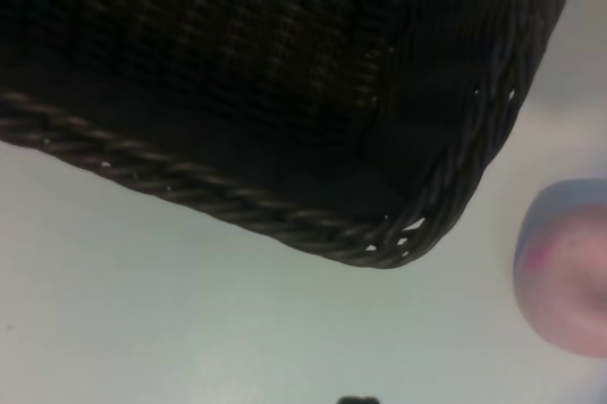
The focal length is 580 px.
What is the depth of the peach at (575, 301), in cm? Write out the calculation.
Actual size ≈ 4.9 cm
Edges: (575, 210), (575, 352)
Apparent size = 352 - 210 = 142 px
Depth = focal length * actual size / apparent size = 580 * 4.9 / 142 = 20.0 cm
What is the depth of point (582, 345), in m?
0.200
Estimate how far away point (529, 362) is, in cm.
22.5
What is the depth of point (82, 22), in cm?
22.4
